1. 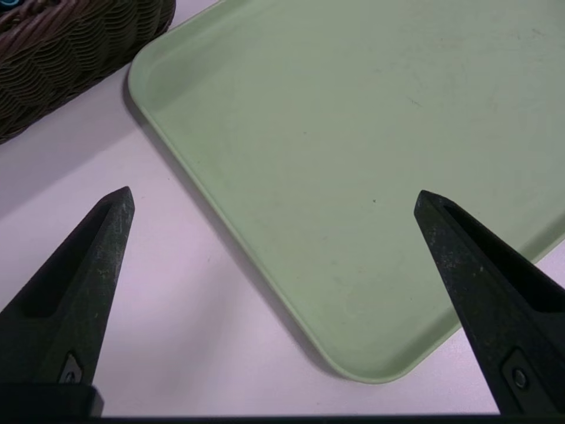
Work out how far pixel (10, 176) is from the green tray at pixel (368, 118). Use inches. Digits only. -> 9.7
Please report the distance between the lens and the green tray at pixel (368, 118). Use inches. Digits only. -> 10.6
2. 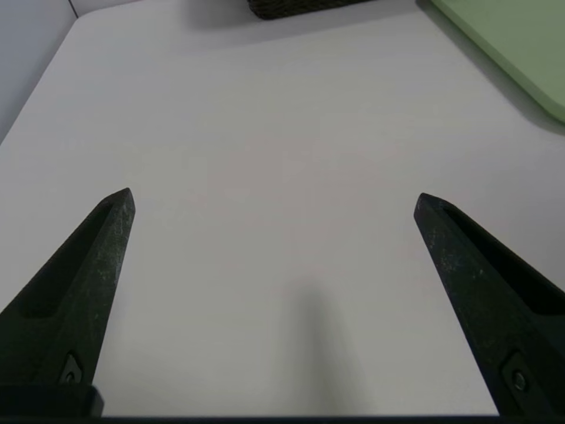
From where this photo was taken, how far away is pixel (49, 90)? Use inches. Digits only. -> 14.9
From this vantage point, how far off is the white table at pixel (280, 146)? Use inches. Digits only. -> 10.8
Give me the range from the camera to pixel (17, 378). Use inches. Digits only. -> 2.3
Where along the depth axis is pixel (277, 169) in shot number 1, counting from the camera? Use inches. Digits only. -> 9.9
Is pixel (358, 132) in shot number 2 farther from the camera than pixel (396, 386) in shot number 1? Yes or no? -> Yes
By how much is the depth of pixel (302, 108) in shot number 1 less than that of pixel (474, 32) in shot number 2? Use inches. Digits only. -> 2.5
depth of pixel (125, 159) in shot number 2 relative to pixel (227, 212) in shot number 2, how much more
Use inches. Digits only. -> 1.9
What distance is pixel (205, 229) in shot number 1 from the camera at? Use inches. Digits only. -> 9.5
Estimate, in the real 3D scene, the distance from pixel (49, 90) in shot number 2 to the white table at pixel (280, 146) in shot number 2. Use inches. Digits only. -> 11.0
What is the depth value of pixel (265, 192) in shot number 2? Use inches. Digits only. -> 9.7
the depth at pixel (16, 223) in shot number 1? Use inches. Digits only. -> 9.1
